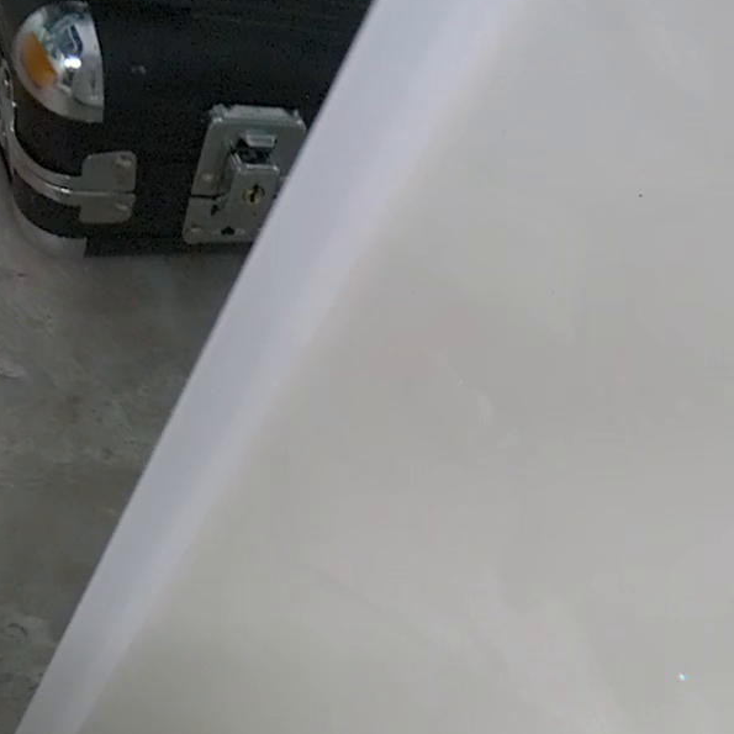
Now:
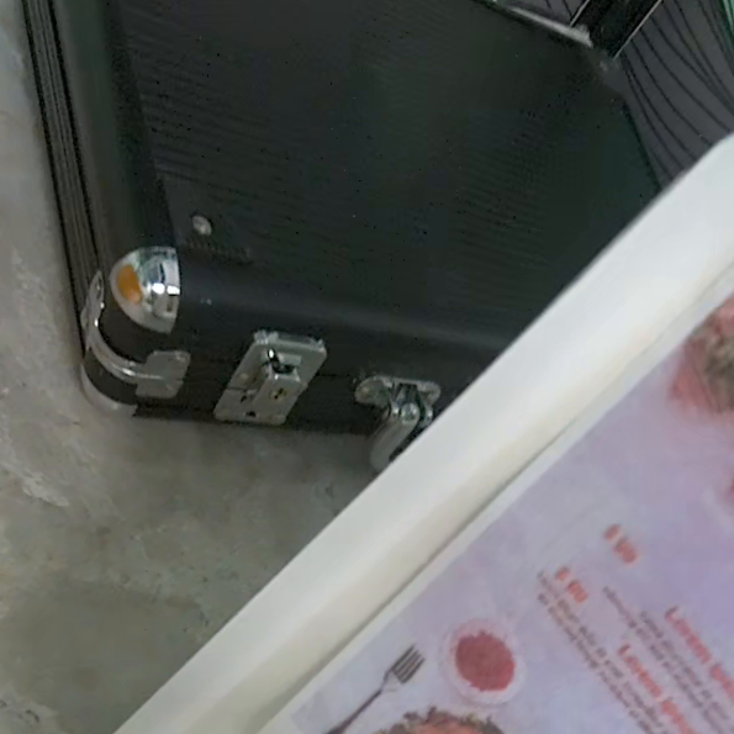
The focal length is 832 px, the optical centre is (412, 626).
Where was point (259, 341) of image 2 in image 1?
[217, 120]
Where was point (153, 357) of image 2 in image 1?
[90, 164]
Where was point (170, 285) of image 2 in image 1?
[89, 55]
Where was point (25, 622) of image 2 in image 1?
out of view
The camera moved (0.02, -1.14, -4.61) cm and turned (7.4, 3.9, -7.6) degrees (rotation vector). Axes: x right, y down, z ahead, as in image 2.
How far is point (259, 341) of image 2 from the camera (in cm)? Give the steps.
Match in image 1: (217, 120)
Lens distortion: small, but non-square pixels can throw off triangulation
Depth: about 25.8 cm
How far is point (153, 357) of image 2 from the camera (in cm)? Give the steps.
Match in image 1: (90, 164)
Lens distortion: small, but non-square pixels can throw off triangulation
Depth: about 25.3 cm
